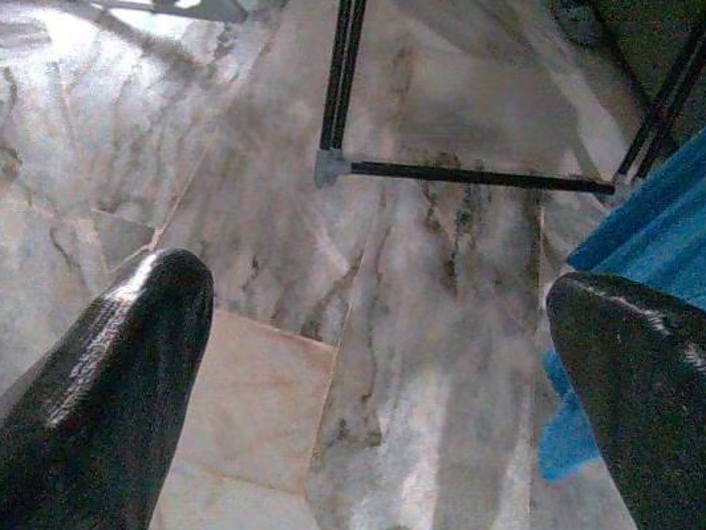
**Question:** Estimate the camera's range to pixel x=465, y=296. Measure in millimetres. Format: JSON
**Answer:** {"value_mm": 901}

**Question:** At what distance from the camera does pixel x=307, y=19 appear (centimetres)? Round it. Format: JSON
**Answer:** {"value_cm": 114}

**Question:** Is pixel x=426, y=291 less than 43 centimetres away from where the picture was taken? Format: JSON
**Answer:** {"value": false}

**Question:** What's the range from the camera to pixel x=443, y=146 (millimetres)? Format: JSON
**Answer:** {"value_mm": 1057}

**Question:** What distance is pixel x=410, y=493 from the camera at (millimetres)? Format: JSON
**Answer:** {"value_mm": 731}

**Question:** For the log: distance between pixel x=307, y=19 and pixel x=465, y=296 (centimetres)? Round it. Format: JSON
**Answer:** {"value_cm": 69}

